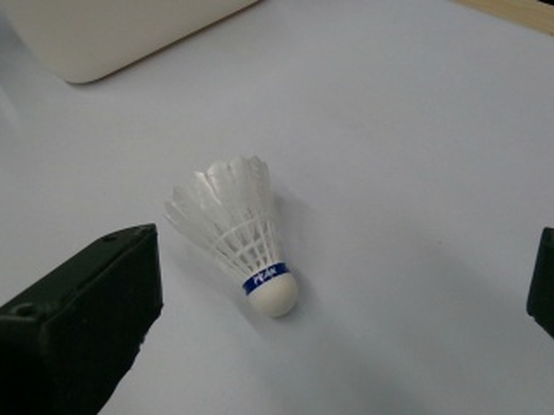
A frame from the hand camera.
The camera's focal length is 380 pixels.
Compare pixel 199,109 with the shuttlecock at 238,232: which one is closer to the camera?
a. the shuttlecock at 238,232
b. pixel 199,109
a

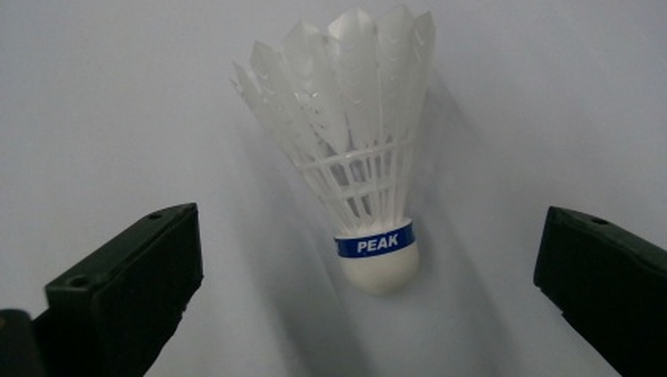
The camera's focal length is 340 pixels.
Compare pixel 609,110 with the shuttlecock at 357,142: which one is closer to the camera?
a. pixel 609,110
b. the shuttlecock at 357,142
b

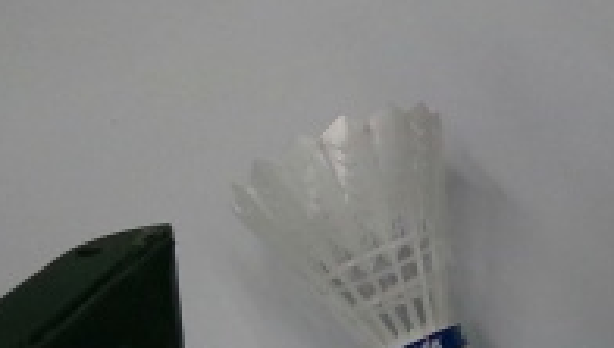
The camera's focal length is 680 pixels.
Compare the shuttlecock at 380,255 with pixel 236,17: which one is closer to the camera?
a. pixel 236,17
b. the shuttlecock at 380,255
b

